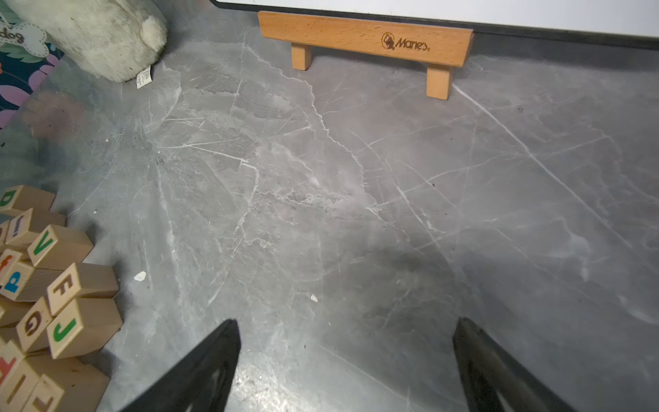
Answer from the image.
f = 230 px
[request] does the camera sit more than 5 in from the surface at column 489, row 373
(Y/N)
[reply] N
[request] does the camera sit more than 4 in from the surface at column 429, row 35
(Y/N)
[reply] Y
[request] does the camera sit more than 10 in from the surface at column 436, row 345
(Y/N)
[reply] N
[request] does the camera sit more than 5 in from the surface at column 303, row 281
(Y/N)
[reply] Y
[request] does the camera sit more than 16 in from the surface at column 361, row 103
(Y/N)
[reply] N
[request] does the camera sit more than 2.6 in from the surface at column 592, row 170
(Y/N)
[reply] Y
